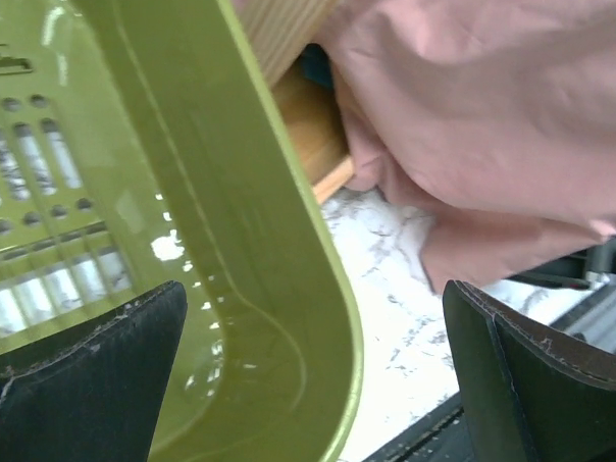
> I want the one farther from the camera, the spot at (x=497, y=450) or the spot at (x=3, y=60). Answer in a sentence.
Seen from the camera, of the spot at (x=497, y=450) and the spot at (x=3, y=60) the further one is the spot at (x=3, y=60).
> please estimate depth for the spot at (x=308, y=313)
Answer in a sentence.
In camera coordinates, the spot at (x=308, y=313) has a depth of 24.5 cm.
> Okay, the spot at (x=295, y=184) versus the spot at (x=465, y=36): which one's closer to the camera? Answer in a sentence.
Of the spot at (x=465, y=36) and the spot at (x=295, y=184), the one nearer the lens is the spot at (x=295, y=184).
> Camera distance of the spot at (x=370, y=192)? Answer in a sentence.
From the lens, the spot at (x=370, y=192) is about 47.7 cm away.
